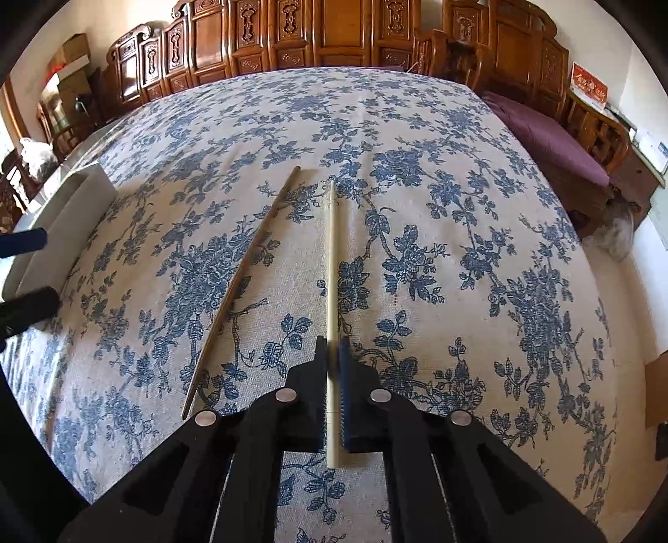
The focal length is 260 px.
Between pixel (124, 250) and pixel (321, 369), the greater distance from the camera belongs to pixel (124, 250).
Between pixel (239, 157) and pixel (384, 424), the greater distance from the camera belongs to pixel (239, 157).
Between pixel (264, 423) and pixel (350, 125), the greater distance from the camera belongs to pixel (350, 125).
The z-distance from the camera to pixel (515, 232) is 17.0 centimetres.
